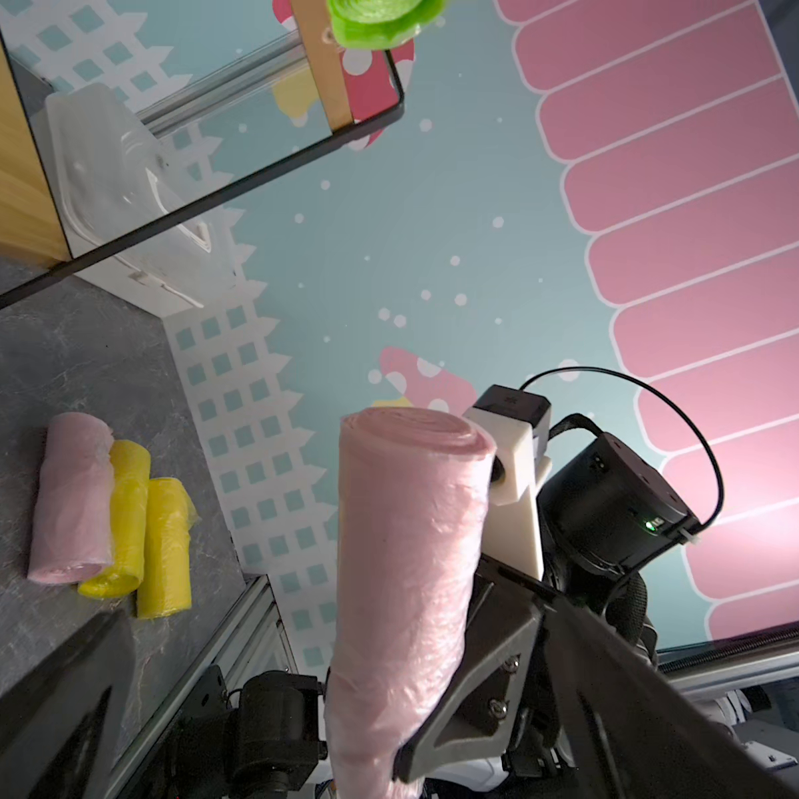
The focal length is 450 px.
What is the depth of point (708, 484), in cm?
60.9
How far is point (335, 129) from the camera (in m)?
0.21
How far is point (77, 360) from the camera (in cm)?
46.9
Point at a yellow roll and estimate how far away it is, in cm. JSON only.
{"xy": [117, 580], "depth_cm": 38.8}
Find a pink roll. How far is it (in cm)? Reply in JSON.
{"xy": [415, 467], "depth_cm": 13.6}
